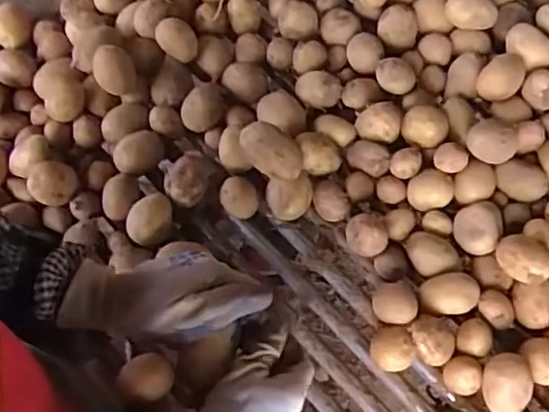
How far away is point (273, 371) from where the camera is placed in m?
0.48

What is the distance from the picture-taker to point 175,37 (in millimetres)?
709

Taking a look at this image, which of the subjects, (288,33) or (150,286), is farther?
(288,33)

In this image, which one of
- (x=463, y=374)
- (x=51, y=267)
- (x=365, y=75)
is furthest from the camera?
(x=365, y=75)

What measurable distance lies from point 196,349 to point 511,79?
0.44m

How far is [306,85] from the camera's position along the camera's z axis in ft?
2.30

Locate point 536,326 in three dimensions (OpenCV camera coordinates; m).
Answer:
(0.249, 0.114, 0.576)

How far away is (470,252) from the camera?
24.18 inches

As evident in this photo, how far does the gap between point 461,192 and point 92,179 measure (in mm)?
390

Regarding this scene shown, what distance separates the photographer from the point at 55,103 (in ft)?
2.28

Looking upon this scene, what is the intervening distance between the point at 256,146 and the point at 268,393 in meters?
0.26

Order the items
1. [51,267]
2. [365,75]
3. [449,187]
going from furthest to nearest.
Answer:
[365,75] → [449,187] → [51,267]

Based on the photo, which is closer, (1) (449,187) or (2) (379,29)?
(1) (449,187)

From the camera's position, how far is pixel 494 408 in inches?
21.46

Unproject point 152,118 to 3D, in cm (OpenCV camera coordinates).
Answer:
(-13.6, -9.8, 69.9)

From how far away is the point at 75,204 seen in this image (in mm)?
651

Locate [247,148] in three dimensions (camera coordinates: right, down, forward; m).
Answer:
(-0.028, -0.059, 0.638)

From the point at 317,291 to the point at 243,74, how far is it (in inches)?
10.08

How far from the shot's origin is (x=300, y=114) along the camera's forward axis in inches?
26.80

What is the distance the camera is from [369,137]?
66.7 cm

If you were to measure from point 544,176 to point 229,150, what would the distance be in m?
0.33

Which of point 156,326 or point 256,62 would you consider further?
point 256,62

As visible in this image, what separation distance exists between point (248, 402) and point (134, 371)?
0.17 metres
